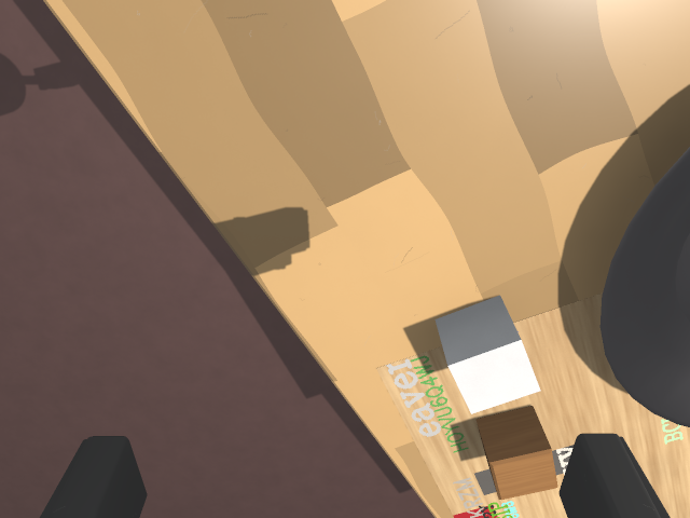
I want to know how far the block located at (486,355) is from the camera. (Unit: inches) 10.1 inches from the camera.
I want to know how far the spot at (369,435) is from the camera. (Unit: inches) 67.2 inches from the camera.
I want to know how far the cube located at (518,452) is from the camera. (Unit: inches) 11.9 inches from the camera.
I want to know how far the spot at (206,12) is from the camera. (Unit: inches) 8.3 inches from the camera.
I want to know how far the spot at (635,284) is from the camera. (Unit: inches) 10.4 inches from the camera.
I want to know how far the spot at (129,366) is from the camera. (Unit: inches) 60.4 inches from the camera.
